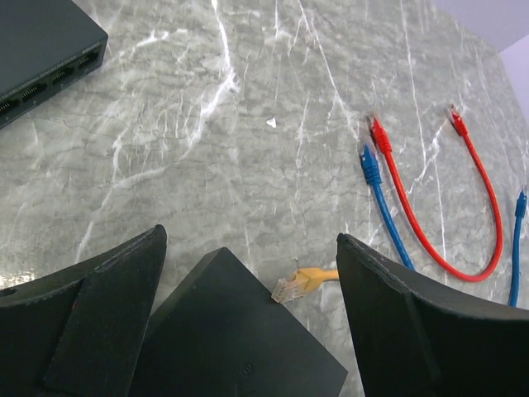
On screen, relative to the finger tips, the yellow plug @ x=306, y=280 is lower.
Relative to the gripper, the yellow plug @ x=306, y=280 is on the right.
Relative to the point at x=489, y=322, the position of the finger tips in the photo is higher.
